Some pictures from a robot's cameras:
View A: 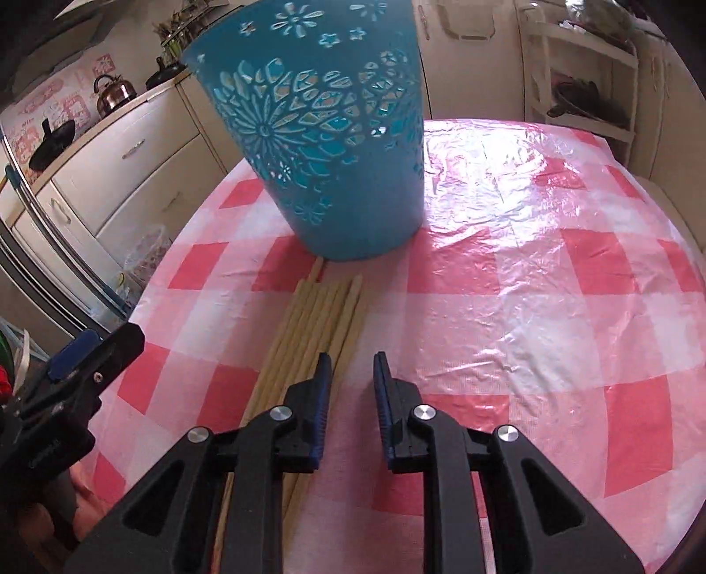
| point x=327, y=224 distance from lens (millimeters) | 153 |
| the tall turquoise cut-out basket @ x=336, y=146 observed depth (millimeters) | 110 |
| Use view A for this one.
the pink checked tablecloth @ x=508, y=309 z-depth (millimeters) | 128 |
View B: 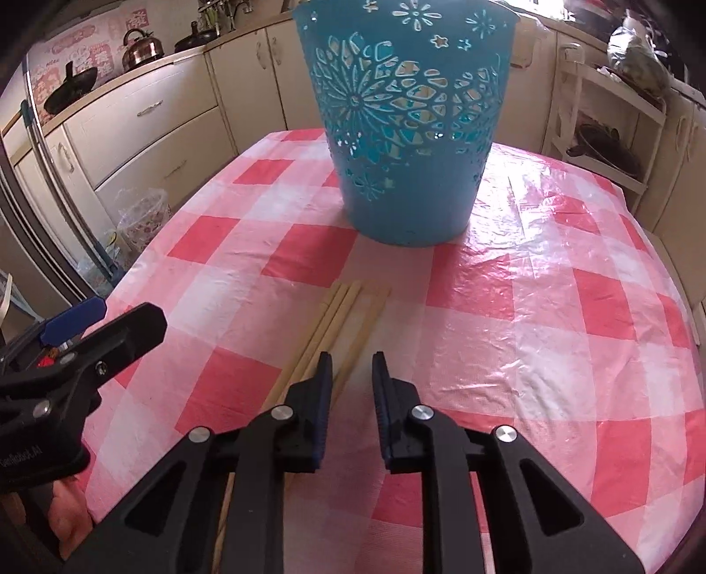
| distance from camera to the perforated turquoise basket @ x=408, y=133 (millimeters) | 111 |
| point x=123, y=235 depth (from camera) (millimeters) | 642 |
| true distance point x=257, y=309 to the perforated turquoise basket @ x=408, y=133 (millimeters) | 129 |
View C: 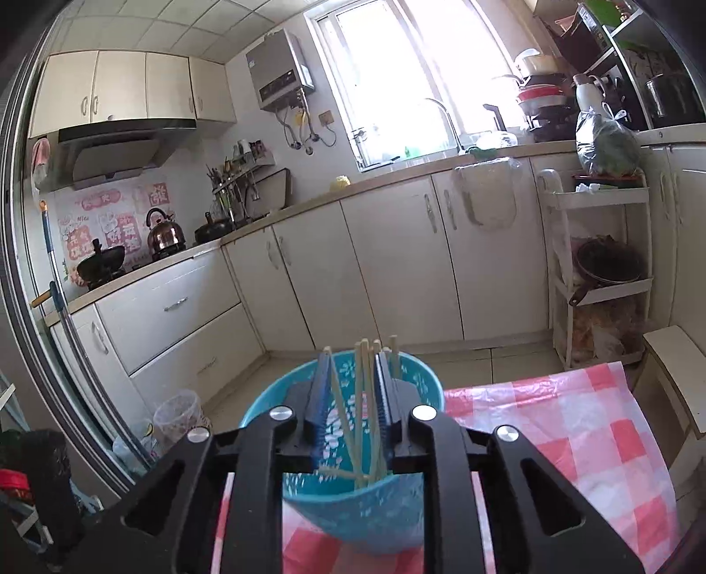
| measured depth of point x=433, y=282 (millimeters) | 1007 |
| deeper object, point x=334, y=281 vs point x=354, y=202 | point x=334, y=281 |
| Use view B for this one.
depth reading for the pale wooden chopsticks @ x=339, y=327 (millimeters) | 145 |
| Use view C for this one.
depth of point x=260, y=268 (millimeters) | 1307 |
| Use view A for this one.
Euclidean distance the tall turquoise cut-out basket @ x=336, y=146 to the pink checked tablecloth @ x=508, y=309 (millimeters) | 119 |
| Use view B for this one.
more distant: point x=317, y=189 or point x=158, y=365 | point x=317, y=189 |
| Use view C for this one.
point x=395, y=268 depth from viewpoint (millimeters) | 1045 |
